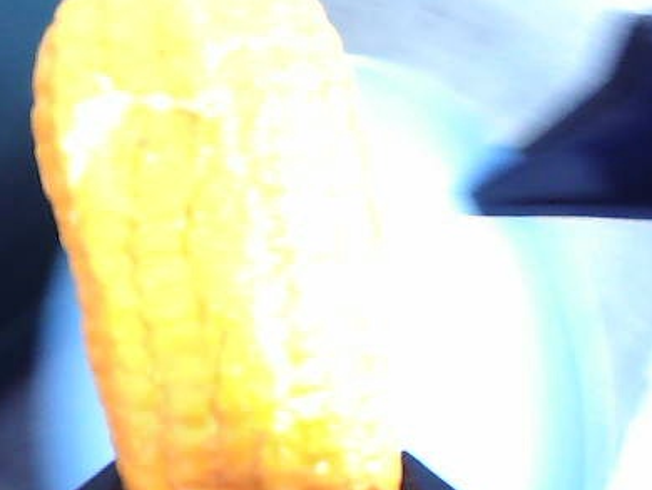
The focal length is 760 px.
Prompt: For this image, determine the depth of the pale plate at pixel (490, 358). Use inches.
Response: Approximately 13 in.

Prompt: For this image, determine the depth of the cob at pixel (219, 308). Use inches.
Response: Approximately 3 in.

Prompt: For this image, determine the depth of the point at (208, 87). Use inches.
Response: Approximately 3 in.

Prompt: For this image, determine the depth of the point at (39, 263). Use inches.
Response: Approximately 11 in.

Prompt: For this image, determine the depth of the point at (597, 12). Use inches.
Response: Approximately 24 in.

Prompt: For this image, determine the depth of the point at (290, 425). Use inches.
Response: Approximately 3 in.

